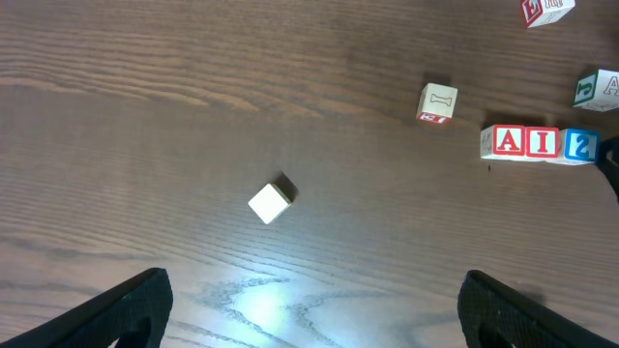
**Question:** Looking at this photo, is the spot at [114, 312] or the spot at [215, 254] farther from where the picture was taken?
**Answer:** the spot at [215, 254]

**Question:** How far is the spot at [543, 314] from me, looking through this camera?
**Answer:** ~2.6 in

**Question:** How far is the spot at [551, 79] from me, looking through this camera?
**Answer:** ~12.9 in

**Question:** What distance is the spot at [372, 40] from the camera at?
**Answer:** ~13.7 in

